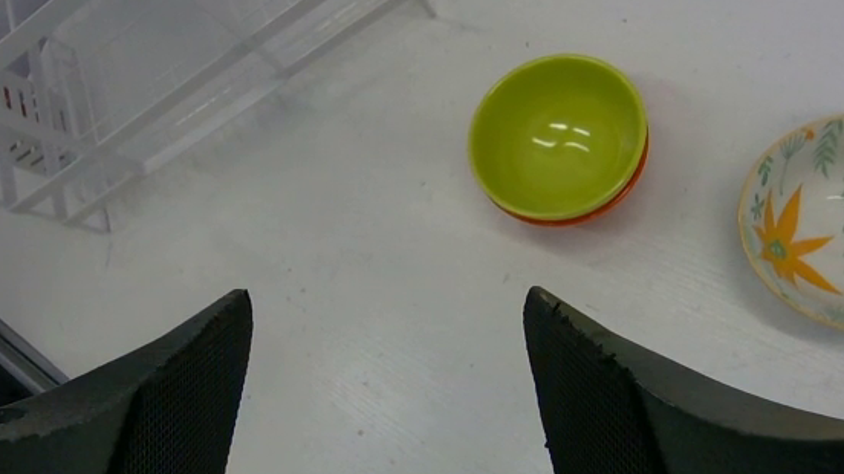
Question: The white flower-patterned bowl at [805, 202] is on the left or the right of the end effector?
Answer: right

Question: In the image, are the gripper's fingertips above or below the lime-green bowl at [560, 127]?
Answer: below

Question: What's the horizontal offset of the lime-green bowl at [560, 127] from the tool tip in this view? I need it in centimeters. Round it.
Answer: right by 12 centimeters

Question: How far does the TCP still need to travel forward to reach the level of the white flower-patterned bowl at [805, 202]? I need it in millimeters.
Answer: roughly 158 millimeters

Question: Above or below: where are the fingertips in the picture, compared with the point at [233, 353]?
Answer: above

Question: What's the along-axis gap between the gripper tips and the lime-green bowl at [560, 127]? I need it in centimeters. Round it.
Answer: roughly 23 centimeters

